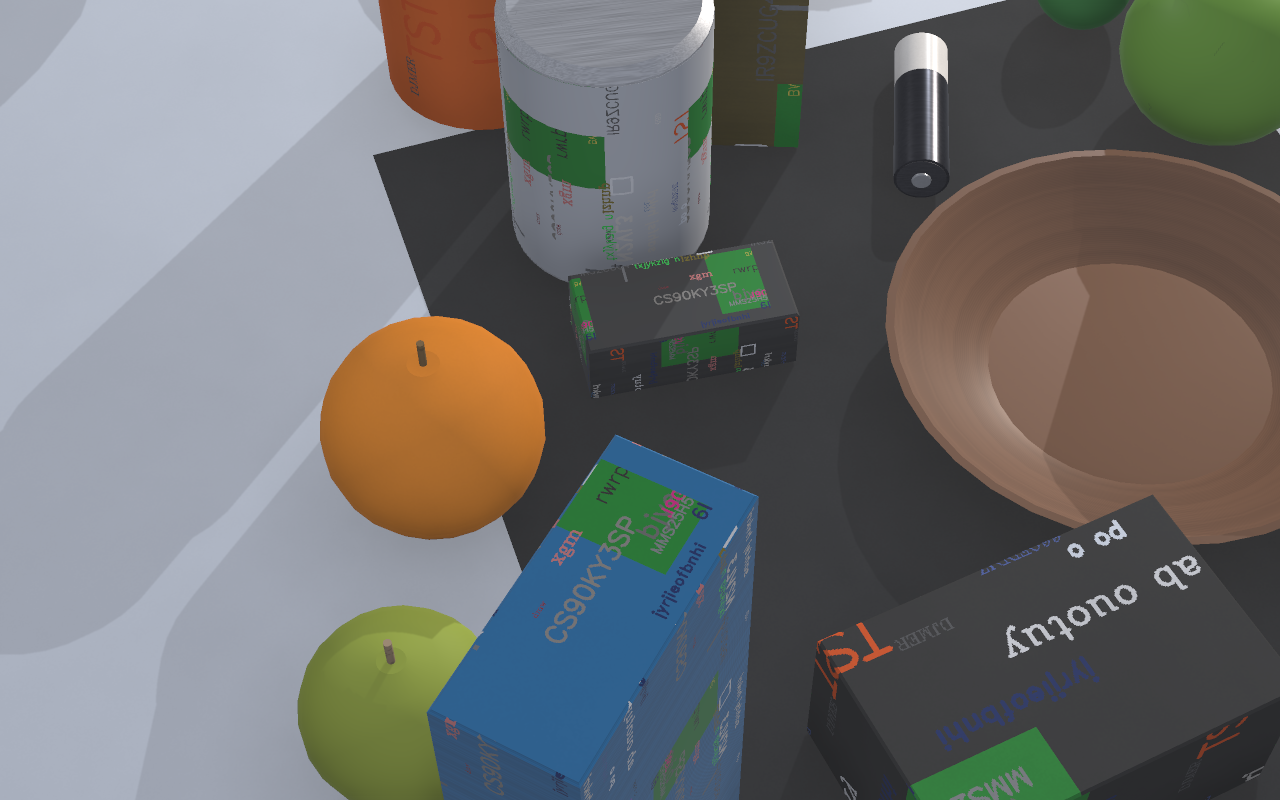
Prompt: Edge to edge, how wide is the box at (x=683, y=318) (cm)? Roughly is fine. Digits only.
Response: 4

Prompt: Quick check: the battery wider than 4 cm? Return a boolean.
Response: false

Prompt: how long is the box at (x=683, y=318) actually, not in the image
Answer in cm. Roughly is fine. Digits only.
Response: 8

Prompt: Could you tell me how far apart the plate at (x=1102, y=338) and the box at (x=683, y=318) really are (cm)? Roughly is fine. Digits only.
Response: 15

